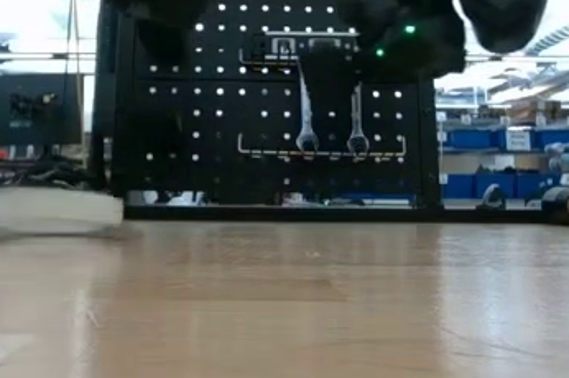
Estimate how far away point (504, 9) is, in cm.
46.0
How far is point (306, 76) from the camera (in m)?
0.595
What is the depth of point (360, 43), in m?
0.596
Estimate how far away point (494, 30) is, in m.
0.479
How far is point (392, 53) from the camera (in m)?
0.547
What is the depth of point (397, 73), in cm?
55.9
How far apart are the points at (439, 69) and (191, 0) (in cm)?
23.7
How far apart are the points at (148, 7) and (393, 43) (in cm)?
24.6
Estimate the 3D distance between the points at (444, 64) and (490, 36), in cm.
4.5
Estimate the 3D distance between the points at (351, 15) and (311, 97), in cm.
9.8
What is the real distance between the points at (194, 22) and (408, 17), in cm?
20.9
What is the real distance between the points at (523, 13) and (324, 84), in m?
0.202
